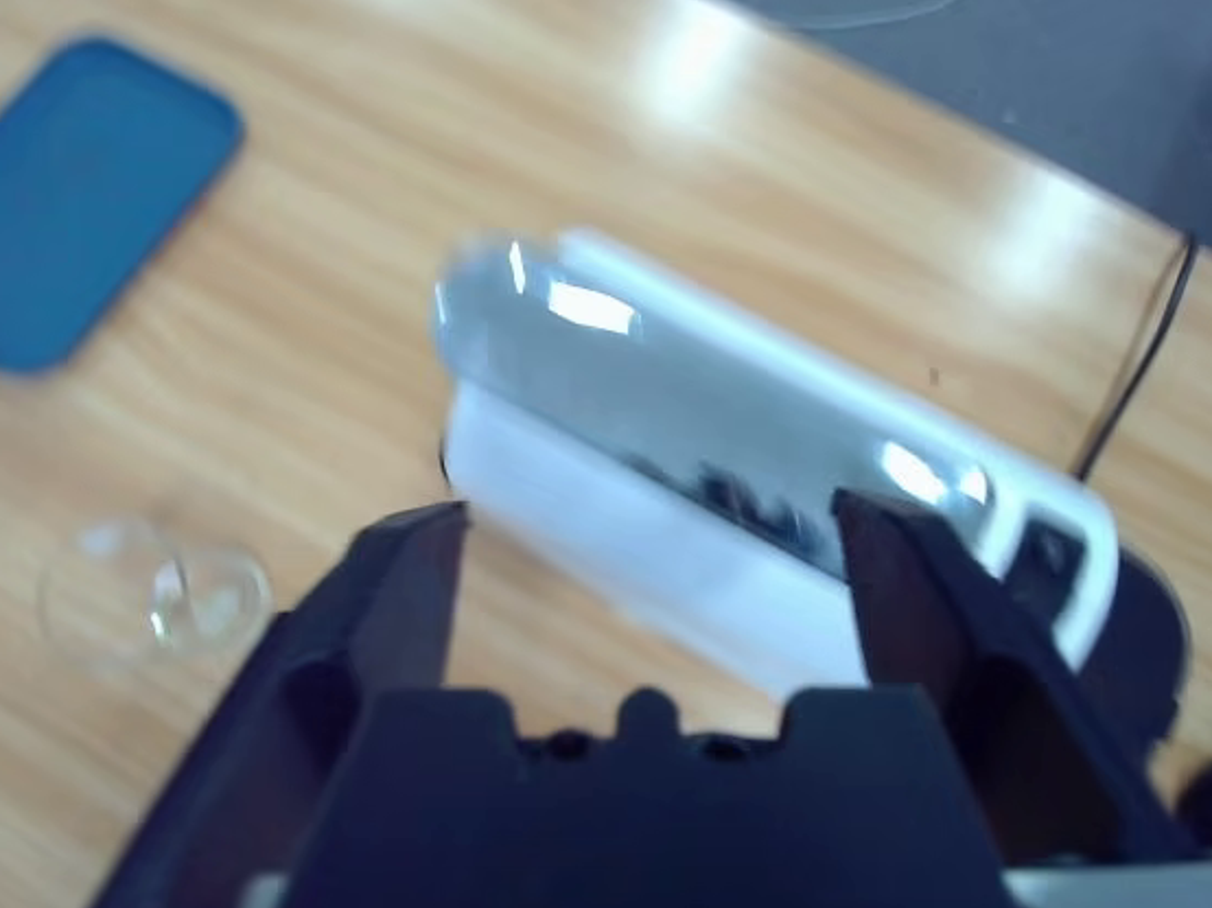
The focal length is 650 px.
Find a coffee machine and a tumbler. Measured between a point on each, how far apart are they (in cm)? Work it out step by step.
Coffee machine: at (738, 510), depth ≈ 18.2 cm
Tumbler: at (158, 598), depth ≈ 38.6 cm
Difference in the image plane ≈ 32.0 cm
Depth difference = 38.6 − 18.2 = 20.4 cm
Distance = √(difference in the image plane² + depth difference²) = √(32.0² + 20.4²) = 37.9 cm
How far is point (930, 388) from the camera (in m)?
0.42
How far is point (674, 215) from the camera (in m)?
0.44
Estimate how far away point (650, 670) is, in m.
0.39
